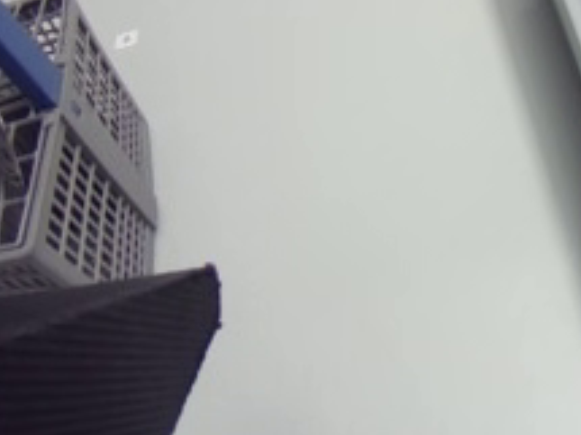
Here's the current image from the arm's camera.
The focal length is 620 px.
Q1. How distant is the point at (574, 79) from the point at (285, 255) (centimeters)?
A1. 19.8

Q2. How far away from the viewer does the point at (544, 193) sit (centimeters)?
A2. 30.4

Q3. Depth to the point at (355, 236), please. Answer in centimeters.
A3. 32.0

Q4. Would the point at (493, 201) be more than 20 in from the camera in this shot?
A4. No

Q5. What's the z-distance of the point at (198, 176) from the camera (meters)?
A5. 0.359

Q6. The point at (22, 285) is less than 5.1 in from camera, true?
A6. No

